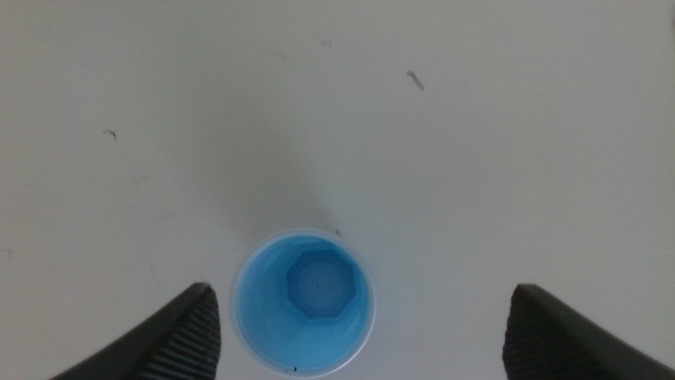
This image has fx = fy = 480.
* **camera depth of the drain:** Not in frame.
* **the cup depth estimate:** 31.7cm.
